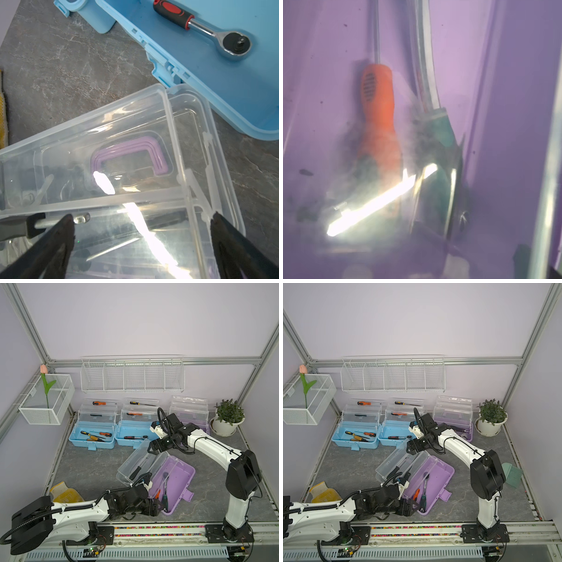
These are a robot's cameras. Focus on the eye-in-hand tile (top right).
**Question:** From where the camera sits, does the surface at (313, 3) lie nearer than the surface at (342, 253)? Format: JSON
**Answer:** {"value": true}

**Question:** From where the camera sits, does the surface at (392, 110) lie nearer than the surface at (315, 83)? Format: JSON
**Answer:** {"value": false}

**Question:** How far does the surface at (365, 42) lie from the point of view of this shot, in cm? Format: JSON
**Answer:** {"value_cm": 11.1}

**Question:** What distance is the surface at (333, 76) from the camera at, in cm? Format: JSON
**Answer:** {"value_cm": 10.3}

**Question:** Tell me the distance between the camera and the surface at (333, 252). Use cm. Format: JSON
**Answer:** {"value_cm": 11.3}

